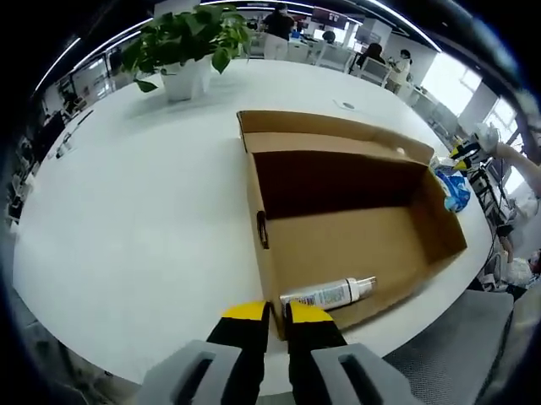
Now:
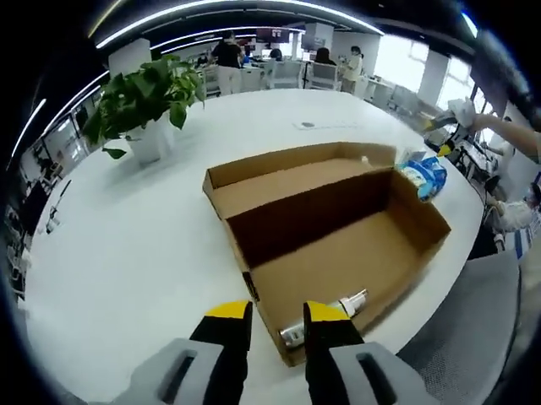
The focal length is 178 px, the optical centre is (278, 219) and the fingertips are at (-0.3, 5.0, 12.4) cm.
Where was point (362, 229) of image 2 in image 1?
[381, 217]
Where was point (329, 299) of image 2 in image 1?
[337, 275]
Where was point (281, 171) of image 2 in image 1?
[316, 135]
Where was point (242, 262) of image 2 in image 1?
[259, 201]
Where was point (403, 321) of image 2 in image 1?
[400, 324]
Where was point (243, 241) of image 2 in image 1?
[263, 187]
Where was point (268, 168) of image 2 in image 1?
[303, 128]
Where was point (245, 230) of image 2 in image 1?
[269, 174]
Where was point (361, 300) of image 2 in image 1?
[367, 287]
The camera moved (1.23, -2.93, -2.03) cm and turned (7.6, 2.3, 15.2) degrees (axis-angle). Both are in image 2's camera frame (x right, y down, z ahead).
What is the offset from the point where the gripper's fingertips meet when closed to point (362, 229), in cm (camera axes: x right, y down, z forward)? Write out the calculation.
Same point in image 1: (381, 217)
Lens distortion: too large to triangulate
Depth ≈ 28.1 cm
Right of the camera ≈ 14.3 cm
Down from the camera ≈ 1.6 cm
From the fingertips = (right, down, depth) - fingertips = (14.3, 1.6, 28.1) - (-0.3, 5.0, 12.4) = (14.6, -3.4, 15.7) cm
Between the fingers? no
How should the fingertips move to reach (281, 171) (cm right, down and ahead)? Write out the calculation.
Same point in image 1: (316, 135)
Lens distortion: too large to triangulate
Depth ≈ 33.1 cm
Right of the camera ≈ 0.6 cm
Down from the camera ≈ -9.1 cm
From the fingertips = (right, down, depth) - fingertips = (0.6, -9.1, 33.1) - (-0.3, 5.0, 12.4) = (0.9, -14.1, 20.7) cm
Between the fingers? no
